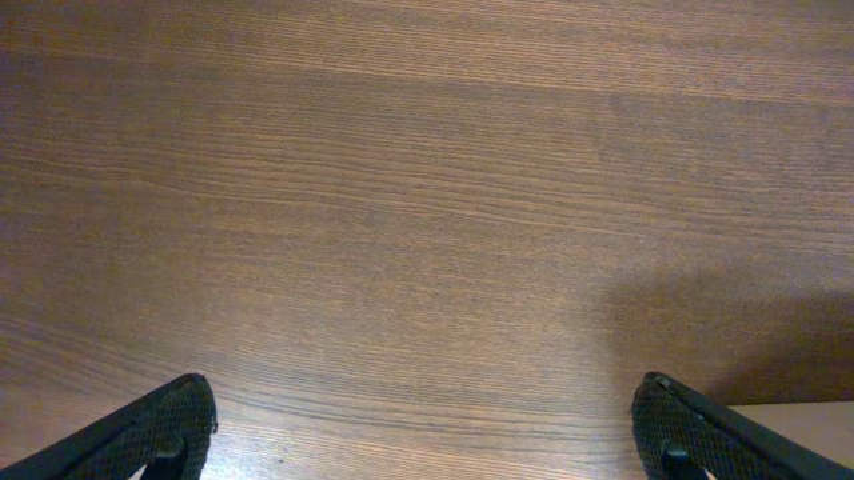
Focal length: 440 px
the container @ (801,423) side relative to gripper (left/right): right
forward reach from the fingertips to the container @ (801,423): 14.5 cm
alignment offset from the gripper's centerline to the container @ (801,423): right by 26.3 cm / down by 17.6 cm
